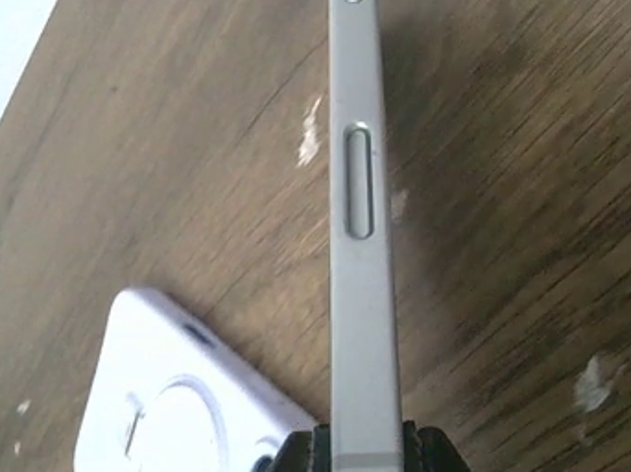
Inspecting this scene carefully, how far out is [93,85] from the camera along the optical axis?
371mm

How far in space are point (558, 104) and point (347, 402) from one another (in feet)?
0.287

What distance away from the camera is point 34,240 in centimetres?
39.9

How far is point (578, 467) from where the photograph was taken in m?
0.126

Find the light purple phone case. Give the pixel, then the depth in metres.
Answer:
(165, 452), 0.217 metres

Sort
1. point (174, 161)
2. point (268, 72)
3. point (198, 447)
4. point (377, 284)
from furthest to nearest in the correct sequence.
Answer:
point (174, 161) → point (268, 72) → point (198, 447) → point (377, 284)

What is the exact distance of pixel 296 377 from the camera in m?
0.195

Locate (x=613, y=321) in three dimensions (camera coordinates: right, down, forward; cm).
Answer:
(5.3, 1.5, 12.5)

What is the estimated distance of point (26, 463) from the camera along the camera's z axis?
1.130ft

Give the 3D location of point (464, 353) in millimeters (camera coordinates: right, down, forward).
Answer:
(31, 24, 151)

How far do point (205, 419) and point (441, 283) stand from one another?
8.3 cm

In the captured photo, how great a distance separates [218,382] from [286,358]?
0.066 ft

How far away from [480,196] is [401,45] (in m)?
0.052

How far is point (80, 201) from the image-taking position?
1.157ft

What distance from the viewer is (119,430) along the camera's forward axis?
24.3 cm

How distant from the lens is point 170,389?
22.1cm

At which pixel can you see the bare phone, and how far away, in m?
[355, 129], 0.097 m

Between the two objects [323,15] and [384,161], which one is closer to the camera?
[384,161]

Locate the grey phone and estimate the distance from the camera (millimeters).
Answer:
[358, 166], 95 millimeters

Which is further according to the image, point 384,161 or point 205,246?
point 205,246
